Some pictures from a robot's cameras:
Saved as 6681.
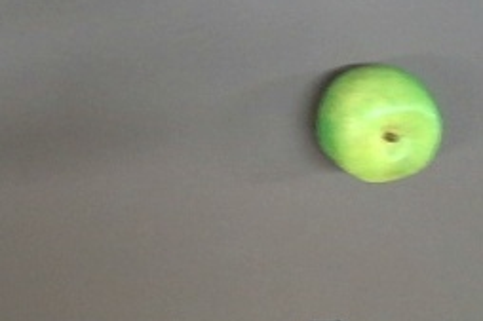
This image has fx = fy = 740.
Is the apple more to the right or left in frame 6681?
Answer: right
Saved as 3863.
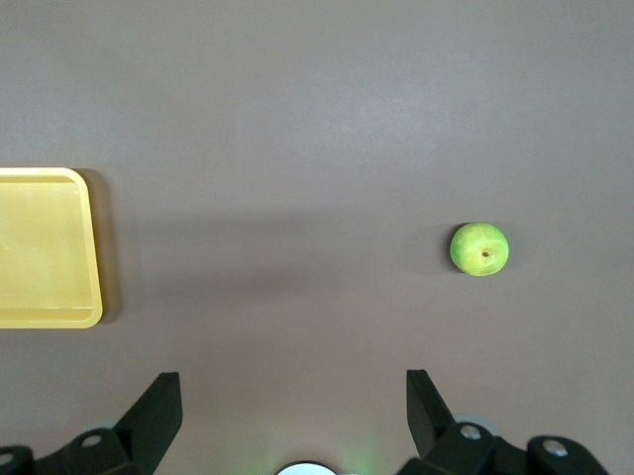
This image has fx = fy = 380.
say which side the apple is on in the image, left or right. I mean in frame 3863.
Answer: right
